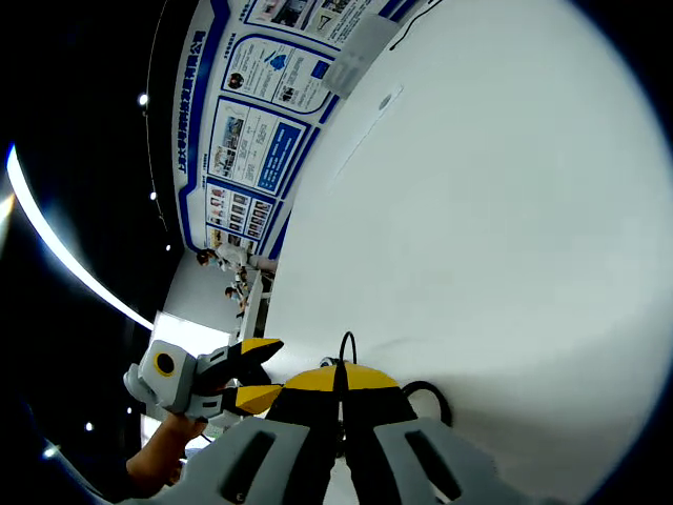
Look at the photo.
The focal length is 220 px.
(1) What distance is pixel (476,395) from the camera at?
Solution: 0.080 m.
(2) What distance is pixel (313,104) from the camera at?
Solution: 1.739 m.
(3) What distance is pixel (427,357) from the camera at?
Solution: 0.119 m.
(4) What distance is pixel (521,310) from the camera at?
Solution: 0.076 m.
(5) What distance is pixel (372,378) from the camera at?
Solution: 0.087 m.
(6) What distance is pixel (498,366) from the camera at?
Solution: 0.076 m.
